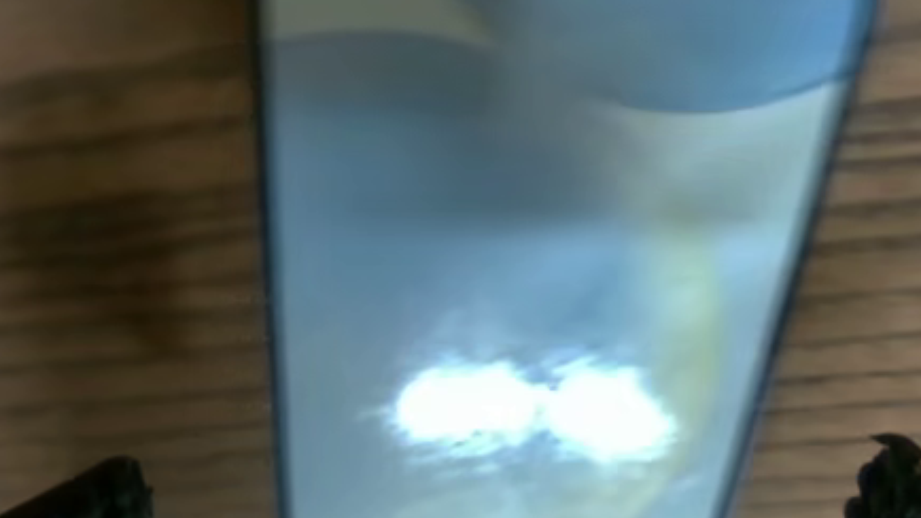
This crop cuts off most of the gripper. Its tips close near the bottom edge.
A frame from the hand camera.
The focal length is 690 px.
**lateral delta fingertips to the phone at <554, 73>
I need it in centimeters. Round it. Use a full sentence.**
The lateral move that lines the hand up with the phone at <554, 73> is 1 cm to the right.

**Find the gripper-frame vertical offset from the pointing axis to the phone at <554, 73>. I need it in centimeters. Round it. Use a full sentence.**
On the wrist cam picture, the phone at <554, 73> is away from where the fingers aim, vertically, by 5 cm up.

**What's the distance from my viewpoint to the phone at <554, 73> (centimeters)? Round it. Use a full sentence.**
The phone at <554, 73> is at a depth of 9 cm.

